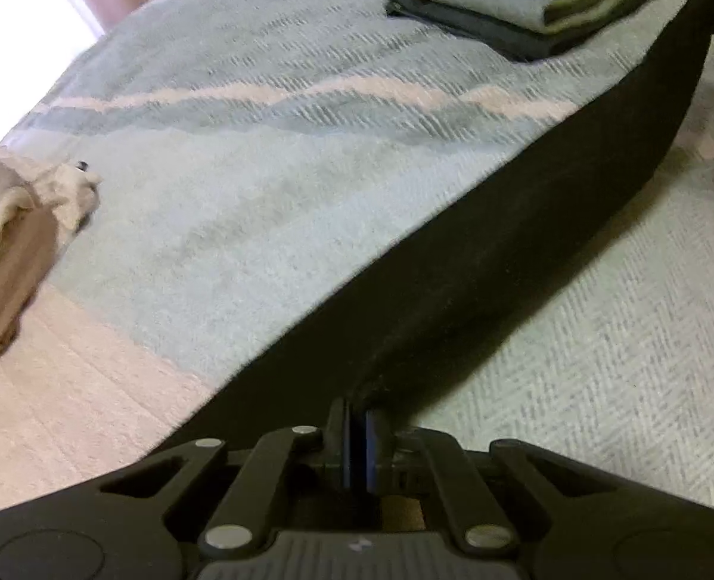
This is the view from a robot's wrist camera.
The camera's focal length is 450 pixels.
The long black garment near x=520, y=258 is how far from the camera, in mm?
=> Depth: 198 mm.
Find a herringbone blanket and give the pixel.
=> x=670, y=401
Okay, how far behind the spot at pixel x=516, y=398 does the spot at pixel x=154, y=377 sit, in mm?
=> Around 79 mm deeper.
